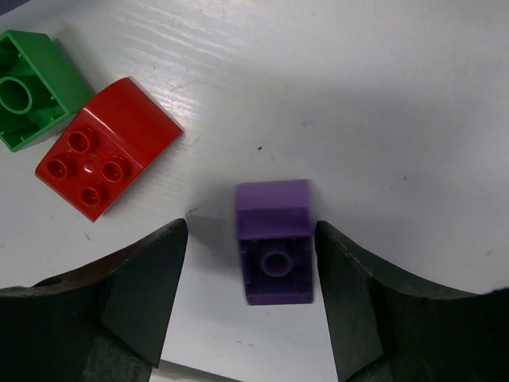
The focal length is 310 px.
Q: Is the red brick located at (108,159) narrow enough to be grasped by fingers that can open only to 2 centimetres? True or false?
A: False.
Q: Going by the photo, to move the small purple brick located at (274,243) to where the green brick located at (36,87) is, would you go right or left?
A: Left.
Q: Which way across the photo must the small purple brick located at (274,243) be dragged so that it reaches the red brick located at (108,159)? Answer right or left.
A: Left.
